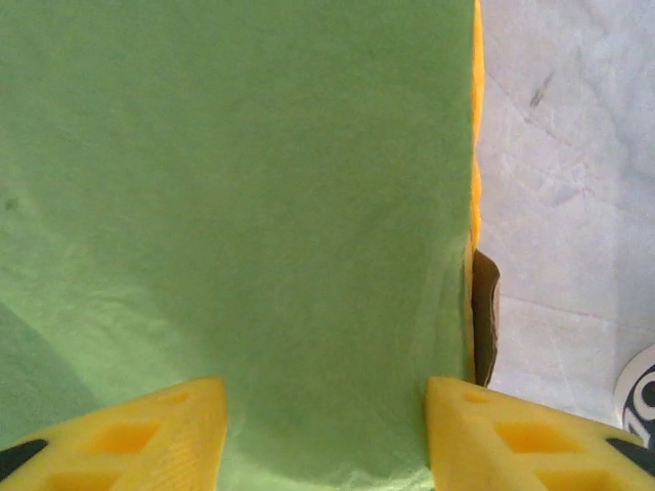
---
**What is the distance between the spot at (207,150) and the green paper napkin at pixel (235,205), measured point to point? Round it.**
0.02 meters

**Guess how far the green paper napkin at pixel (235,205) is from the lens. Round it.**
0.12 meters

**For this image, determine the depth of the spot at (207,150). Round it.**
0.12 meters

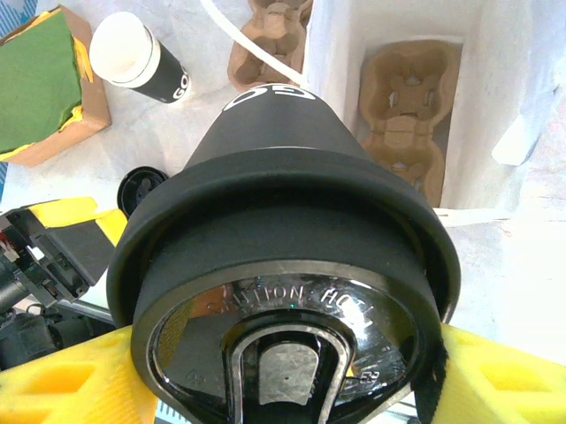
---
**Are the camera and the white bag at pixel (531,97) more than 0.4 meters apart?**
No

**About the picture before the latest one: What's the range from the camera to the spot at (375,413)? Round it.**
0.11 meters

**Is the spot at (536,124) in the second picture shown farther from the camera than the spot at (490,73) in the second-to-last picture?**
Yes

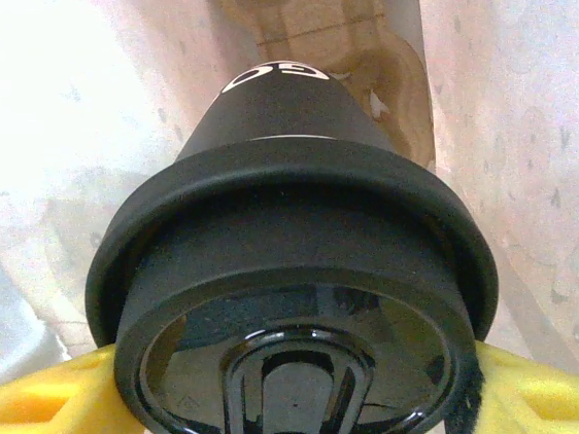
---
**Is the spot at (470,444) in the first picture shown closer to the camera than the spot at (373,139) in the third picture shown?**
Yes

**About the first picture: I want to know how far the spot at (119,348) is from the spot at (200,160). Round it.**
0.07 meters

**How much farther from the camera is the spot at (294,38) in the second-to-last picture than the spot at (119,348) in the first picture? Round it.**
0.32 meters

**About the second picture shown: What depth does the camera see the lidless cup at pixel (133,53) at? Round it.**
0.44 meters

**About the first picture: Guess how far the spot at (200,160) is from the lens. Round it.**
0.12 meters

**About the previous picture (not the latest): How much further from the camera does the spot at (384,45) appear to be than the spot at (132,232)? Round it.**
0.34 meters

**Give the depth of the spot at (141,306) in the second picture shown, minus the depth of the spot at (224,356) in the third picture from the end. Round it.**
-0.06 meters

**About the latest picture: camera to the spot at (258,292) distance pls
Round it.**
0.07 meters

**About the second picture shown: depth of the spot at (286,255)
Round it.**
0.06 meters

